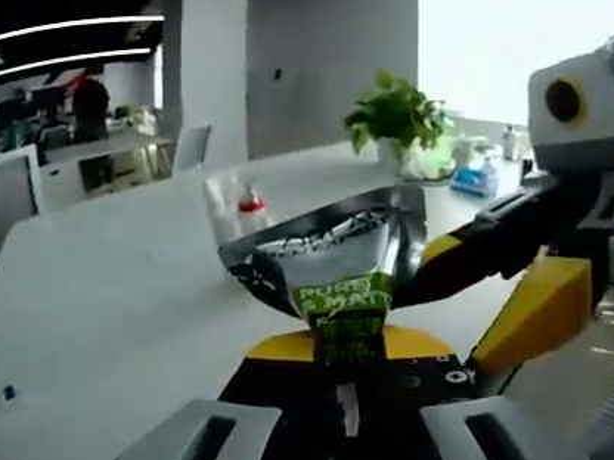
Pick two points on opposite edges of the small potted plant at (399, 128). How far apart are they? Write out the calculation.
Physical size ~ 32.4 cm
Endpoints: (357, 99), (427, 148)
Size in pixels = sqrt((427 - 357)**2 + (148 - 99)**2) = 85 px
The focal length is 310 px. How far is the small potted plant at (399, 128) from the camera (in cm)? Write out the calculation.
Depth = focal length * physical size / size in pixels = 310 * 32.4 / 85 = 118.2 cm
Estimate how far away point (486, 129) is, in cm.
228.2
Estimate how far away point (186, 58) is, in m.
2.40
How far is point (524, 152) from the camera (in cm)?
150.7
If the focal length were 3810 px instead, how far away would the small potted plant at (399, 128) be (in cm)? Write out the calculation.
Depth = focal length * physical size / size in pixels = 3810 * 32.4 / 85 = 1452.3 cm
